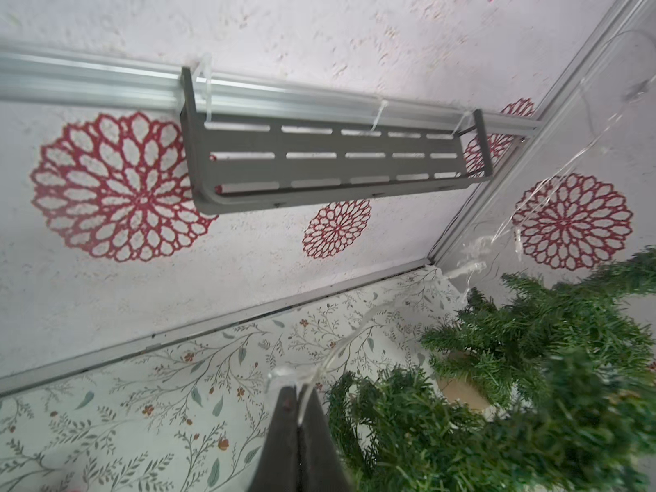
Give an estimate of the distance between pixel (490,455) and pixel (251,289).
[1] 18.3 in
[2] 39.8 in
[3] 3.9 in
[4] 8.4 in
[1] 18.3 in
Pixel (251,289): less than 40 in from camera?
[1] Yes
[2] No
[1] Yes
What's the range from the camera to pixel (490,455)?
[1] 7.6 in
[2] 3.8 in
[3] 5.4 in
[1] 7.6 in
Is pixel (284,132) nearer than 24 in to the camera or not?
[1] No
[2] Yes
[2] Yes
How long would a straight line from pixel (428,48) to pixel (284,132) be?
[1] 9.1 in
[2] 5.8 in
[1] 9.1 in
